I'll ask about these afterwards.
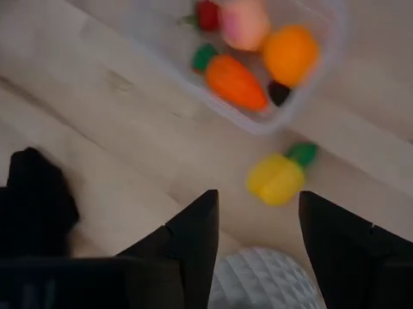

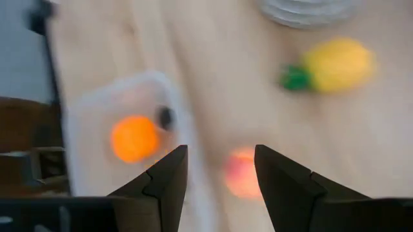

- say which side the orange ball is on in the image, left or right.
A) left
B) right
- A) left
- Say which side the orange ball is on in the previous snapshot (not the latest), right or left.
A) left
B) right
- B) right
